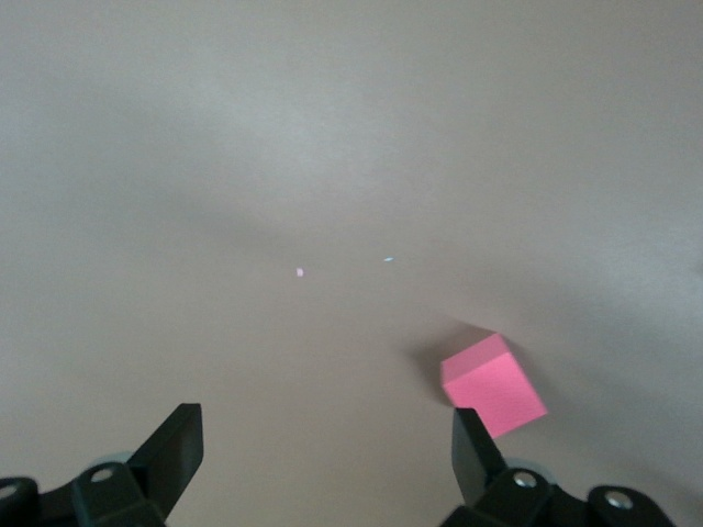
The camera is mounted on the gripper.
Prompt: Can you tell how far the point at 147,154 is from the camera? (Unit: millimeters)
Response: ~437 mm

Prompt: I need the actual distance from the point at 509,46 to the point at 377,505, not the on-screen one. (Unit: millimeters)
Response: ~460 mm

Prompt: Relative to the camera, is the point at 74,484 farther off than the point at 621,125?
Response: Nope

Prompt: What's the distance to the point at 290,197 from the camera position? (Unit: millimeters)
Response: ~416 mm

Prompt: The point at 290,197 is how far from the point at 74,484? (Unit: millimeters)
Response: ~336 mm

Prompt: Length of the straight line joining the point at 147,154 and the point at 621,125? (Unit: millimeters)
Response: ~447 mm

